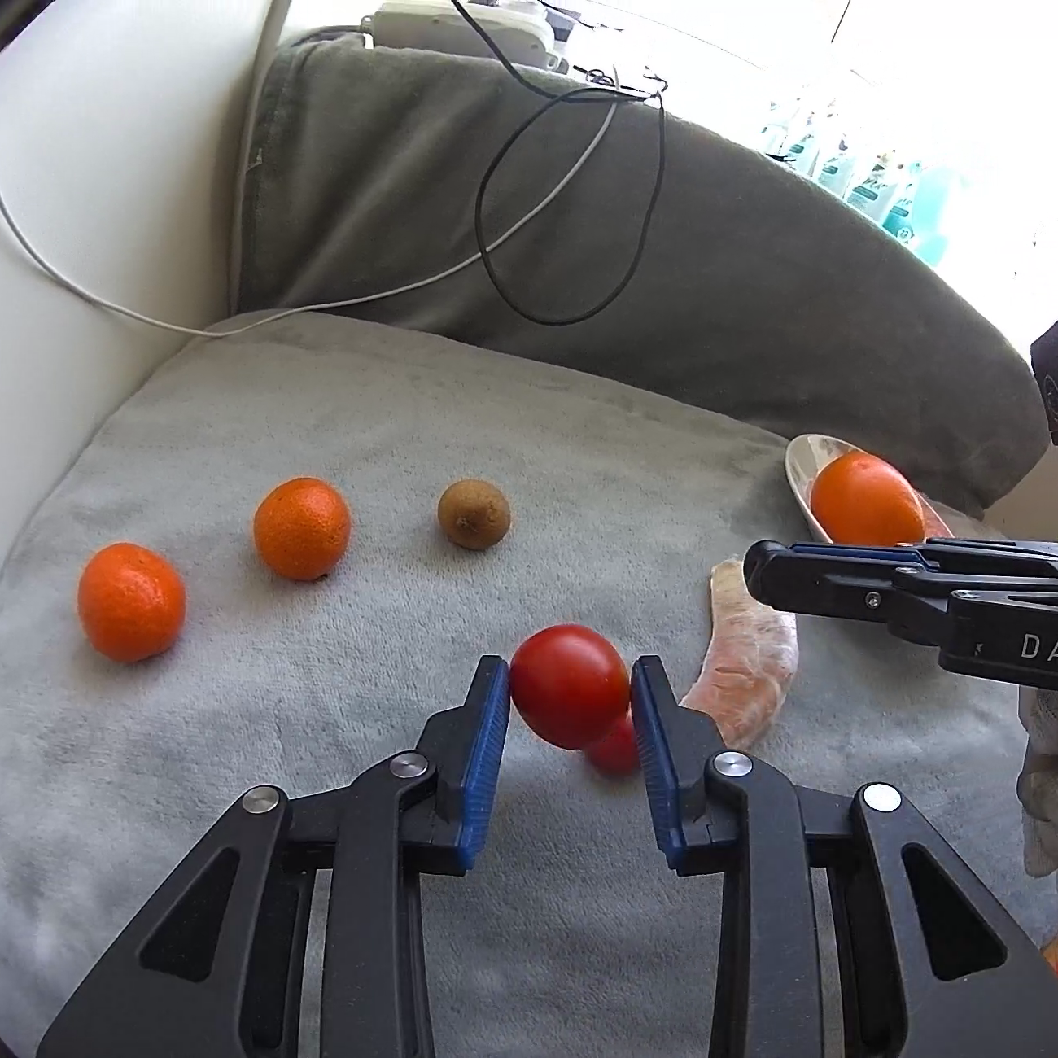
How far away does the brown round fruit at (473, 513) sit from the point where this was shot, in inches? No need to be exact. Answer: The brown round fruit at (473, 513) sits about 7 in away.
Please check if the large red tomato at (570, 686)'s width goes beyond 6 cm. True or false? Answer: false
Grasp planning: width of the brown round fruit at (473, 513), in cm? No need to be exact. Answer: I'd estimate 3 cm.
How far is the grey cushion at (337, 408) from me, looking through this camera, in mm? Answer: It's 228 mm away.
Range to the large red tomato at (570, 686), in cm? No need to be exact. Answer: Estimated at 12 cm.
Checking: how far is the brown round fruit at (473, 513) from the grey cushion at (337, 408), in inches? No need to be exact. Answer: Just about 4 in.
